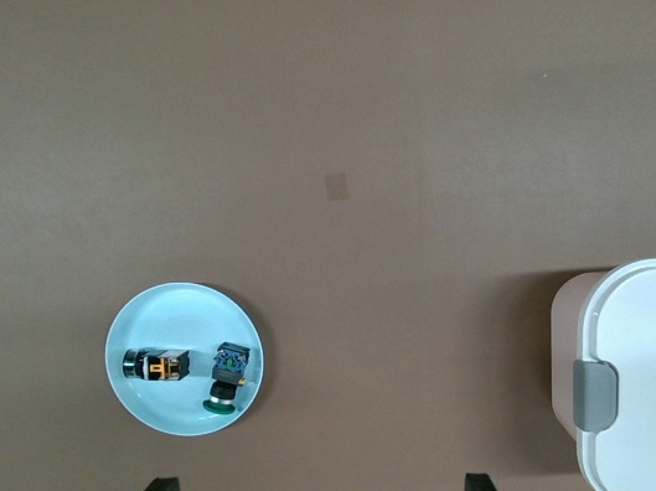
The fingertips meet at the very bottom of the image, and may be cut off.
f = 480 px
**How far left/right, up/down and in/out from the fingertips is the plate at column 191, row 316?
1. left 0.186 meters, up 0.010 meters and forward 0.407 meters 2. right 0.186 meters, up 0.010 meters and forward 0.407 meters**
1

